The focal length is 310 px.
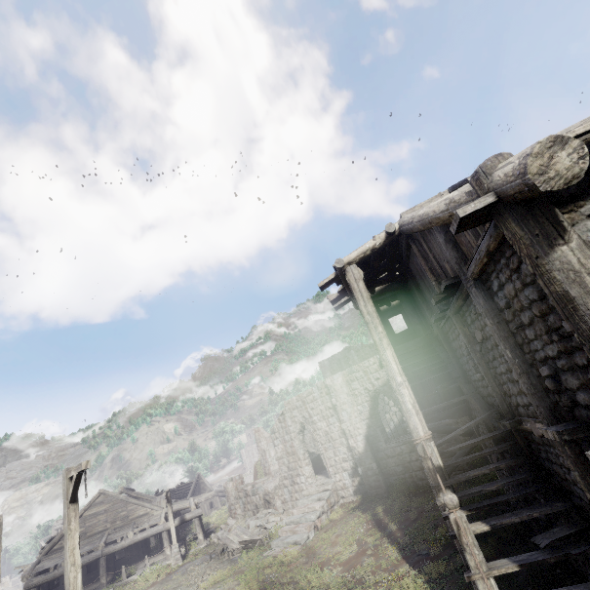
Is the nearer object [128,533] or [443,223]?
[443,223]

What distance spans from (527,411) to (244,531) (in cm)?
2151

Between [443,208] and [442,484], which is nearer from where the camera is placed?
[443,208]

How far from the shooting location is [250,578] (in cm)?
1416

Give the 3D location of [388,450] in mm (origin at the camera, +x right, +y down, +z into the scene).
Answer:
(5602, 9244, 18456)

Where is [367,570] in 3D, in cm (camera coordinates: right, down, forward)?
(285, 1080, 1217)

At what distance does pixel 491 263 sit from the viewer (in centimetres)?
509

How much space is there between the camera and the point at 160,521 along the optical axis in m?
25.0

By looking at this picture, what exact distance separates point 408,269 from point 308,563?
14852mm

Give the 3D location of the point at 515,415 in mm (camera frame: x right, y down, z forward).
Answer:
(4874, 2673, 6790)

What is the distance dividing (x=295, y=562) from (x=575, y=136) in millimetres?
19388

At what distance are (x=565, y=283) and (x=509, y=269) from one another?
1.32 metres

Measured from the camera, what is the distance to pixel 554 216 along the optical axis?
3.50m

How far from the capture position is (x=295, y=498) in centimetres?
2250

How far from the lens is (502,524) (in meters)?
5.86

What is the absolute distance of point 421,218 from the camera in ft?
23.5

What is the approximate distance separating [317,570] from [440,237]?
1501cm

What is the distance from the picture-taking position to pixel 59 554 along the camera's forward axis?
937 inches

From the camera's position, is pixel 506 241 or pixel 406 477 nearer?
pixel 506 241

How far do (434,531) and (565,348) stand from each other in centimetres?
1251

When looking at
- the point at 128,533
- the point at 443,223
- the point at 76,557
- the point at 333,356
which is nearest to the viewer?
the point at 443,223

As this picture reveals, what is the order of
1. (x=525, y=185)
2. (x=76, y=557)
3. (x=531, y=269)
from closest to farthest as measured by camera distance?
1. (x=525, y=185)
2. (x=531, y=269)
3. (x=76, y=557)

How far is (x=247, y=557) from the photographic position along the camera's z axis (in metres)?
17.5
